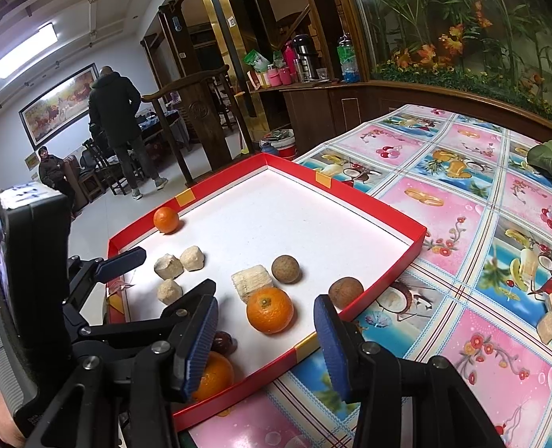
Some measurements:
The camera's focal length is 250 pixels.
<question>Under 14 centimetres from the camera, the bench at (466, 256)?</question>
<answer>no</answer>
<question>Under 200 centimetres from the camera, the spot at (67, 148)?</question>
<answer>no</answer>
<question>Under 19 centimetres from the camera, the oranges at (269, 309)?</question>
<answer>yes</answer>
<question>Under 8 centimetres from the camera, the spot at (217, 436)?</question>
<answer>no</answer>
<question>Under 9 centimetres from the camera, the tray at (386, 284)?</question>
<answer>no</answer>
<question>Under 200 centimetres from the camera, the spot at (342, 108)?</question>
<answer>yes</answer>
